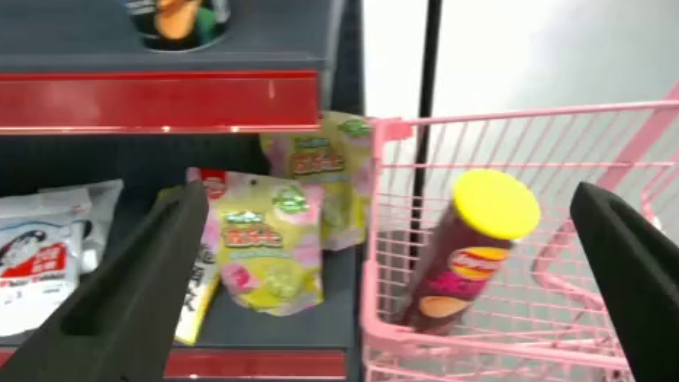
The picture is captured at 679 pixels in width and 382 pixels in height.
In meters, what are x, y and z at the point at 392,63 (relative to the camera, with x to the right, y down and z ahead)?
(0.224, -0.543, 2.060)

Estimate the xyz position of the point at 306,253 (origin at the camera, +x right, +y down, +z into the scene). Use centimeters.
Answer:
(-4.1, 7.7, 58.8)

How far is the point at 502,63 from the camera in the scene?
6.931 ft

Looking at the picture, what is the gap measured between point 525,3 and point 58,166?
7.621 ft

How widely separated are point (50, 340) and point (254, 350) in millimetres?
591

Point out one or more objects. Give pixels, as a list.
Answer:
- pink cart (376, 243)

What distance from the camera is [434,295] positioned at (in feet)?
1.447

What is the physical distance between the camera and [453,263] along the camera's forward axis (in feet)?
1.322

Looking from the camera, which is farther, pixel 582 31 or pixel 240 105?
pixel 582 31

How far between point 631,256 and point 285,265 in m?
0.530

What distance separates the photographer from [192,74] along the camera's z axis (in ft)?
1.059

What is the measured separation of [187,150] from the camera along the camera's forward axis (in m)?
0.762

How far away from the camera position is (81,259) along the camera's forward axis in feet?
2.295

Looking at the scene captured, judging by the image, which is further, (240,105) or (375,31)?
(375,31)

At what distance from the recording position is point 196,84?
0.324 meters

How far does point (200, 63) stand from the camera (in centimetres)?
32.1

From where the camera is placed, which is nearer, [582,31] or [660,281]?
[660,281]

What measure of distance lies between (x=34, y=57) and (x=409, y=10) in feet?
7.211
